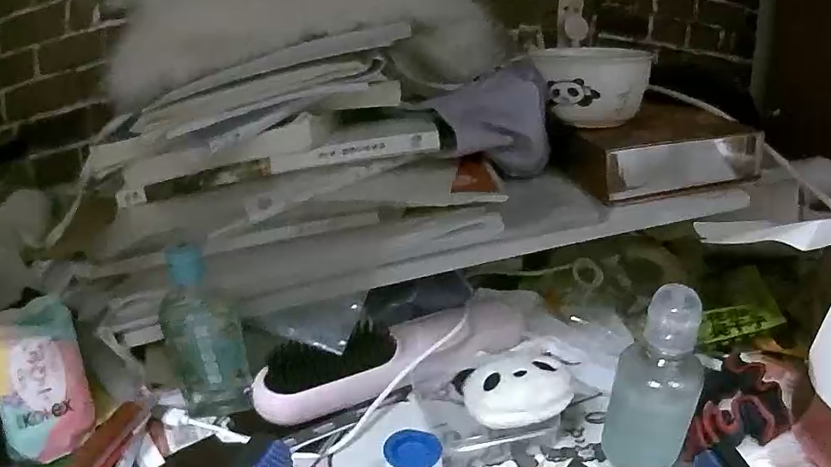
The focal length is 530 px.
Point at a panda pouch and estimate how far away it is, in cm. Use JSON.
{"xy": [517, 388], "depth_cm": 26.6}
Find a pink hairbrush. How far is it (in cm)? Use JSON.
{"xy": [337, 371], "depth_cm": 30.5}
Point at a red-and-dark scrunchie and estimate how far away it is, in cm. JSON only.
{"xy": [740, 410], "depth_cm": 26.2}
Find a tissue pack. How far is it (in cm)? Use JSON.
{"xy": [41, 380], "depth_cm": 23.0}
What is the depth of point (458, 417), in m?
0.322
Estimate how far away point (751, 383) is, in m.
0.281
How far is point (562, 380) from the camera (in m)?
0.275
